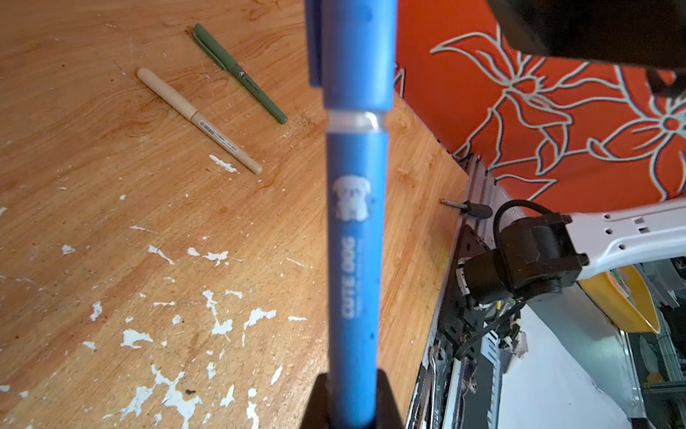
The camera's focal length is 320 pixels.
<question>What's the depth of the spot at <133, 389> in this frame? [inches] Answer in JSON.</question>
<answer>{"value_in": 8.5}</answer>
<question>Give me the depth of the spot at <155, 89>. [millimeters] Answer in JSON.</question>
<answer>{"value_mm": 302}</answer>
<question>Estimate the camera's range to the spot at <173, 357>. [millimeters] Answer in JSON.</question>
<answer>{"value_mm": 235}</answer>
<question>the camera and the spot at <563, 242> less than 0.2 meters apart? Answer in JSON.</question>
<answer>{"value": false}</answer>
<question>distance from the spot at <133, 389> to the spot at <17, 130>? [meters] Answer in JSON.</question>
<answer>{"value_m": 0.191}</answer>
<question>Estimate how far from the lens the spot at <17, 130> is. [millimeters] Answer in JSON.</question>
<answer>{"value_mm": 232}</answer>
